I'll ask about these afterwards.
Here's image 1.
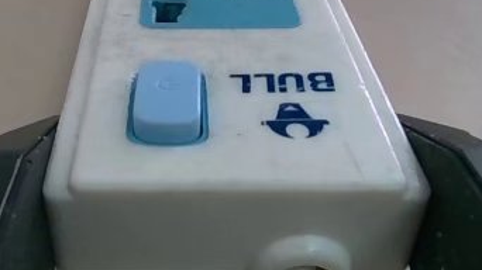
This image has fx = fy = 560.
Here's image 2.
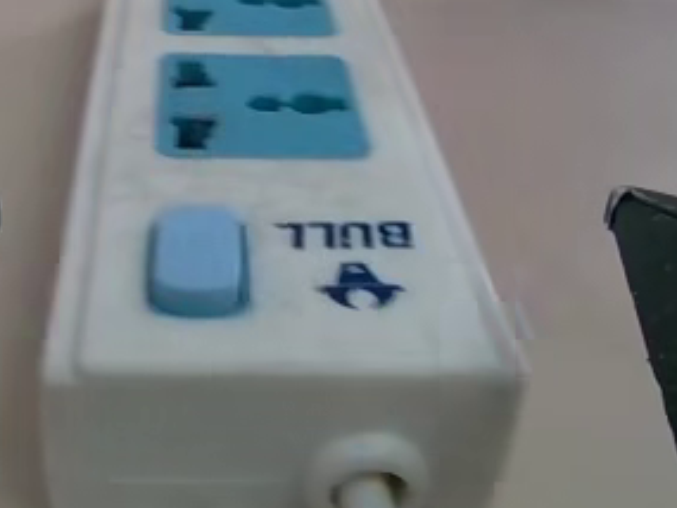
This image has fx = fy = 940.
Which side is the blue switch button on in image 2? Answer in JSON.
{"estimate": "left"}
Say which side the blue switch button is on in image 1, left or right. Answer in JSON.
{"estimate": "left"}
